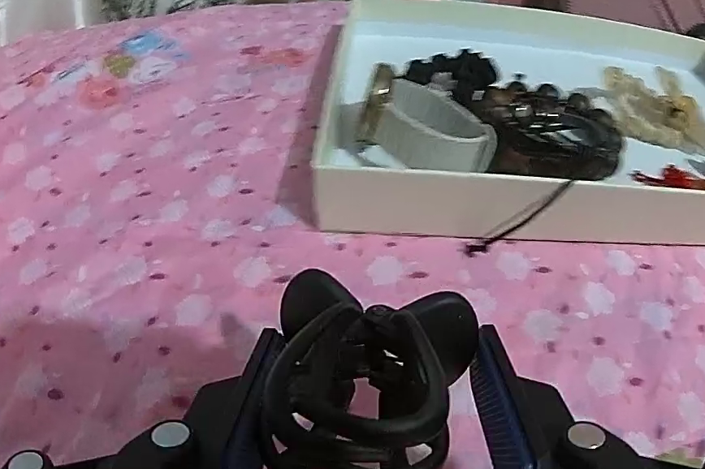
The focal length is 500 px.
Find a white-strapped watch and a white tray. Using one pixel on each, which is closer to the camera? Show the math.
White-strapped watch: at (391, 112), depth ~ 22.4 cm
White tray: at (563, 50), depth ~ 38.3 cm
Depths: 22.4 < 38.3
Closer: white-strapped watch
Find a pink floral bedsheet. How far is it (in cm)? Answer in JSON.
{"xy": [75, 233], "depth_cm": 20.3}
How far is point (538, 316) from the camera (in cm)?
17.8
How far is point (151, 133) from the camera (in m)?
0.268
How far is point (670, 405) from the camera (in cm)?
14.5
